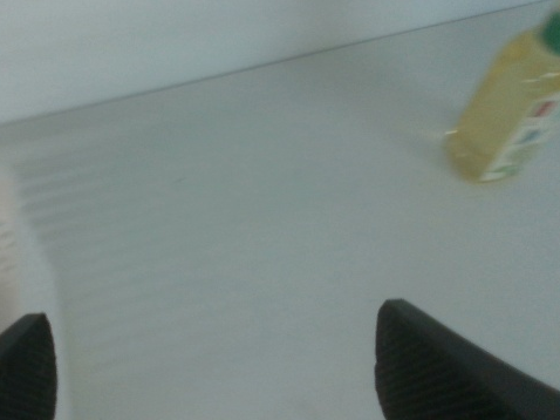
**For a straight-on approach to the bottle at [524, 99], what lateral and vertical repositioning does the gripper need first?
A. right: 23 cm; up: 1 cm
B. left: 23 cm; up: 1 cm**
A. right: 23 cm; up: 1 cm

